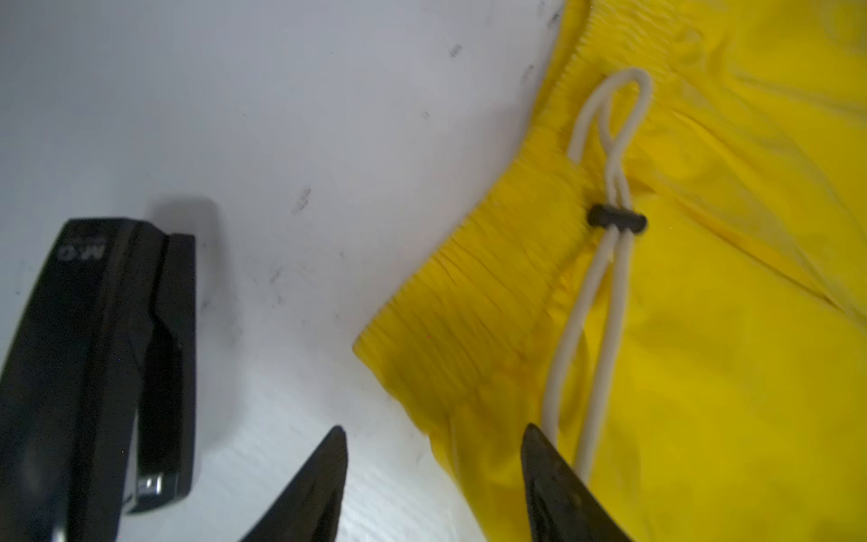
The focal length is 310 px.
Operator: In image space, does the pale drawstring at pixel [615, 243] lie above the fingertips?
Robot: yes
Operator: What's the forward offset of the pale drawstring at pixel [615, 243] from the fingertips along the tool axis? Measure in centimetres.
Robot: 6.7 cm
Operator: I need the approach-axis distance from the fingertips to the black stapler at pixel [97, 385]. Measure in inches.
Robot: 0.2 in
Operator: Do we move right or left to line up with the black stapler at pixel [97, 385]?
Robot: left
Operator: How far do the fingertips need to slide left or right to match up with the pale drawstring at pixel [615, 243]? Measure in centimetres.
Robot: right: 8.6 cm
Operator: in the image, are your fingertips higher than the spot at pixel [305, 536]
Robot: yes
